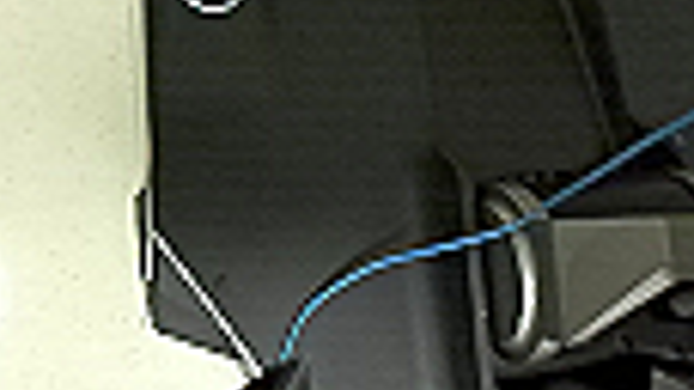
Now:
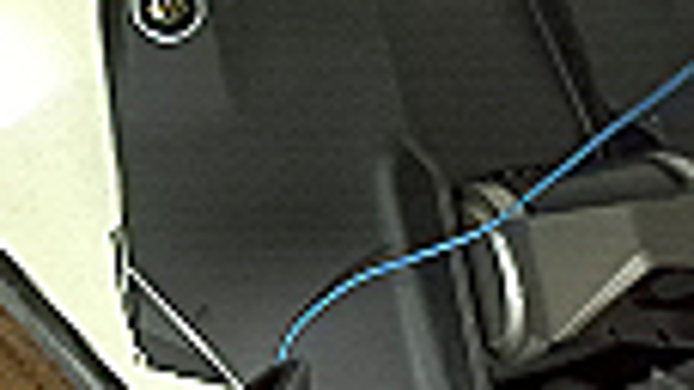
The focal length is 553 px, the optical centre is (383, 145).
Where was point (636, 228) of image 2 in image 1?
[662, 243]
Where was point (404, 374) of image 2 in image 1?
[409, 364]
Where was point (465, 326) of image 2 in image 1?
[477, 321]
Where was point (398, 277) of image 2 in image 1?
[414, 268]
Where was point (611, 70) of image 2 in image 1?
[641, 86]
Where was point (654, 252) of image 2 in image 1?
[678, 268]
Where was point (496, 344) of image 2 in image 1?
[506, 344]
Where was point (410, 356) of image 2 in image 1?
[417, 347]
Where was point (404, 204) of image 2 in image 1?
[425, 197]
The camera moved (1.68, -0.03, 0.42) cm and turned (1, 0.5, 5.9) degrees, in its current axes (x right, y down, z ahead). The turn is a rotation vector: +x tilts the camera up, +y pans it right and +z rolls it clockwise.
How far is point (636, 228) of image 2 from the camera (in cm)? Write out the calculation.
Match in image 1: (662, 243)
Lens distortion: small
With the camera's turn undone = (662, 243) rotated by (-1, -0.5, -5.9) degrees = (666, 224)
Disparity in x = 666 - 636 = 30 px
Pixels from centre = 666 - 383 = 283 px
Depth = (focal length * move right - pixels from centre * move ahead) / disparity = (553 * 1.68 - 283 * 0.42) / 30 = (929.04 - 118.86) / 30 = 810.18 / 30 = 27.0 cm
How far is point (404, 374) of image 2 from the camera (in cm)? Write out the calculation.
Match in image 1: (409, 364)
Lens distortion: small
With the camera's turn undone = (409, 364) rotated by (-1, -0.5, -5.9) degrees = (427, 371)
Disparity in x = 427 - 404 = 23 px
Pixels from centre = 427 - 383 = 44 px
Depth = (focal length * move right - pixels from centre * move ahead) / disparity = (553 * 1.68 - 44 * 0.42) / 23 = (929.04 - 18.48) / 23 = 910.56 / 23 = 39.6 cm
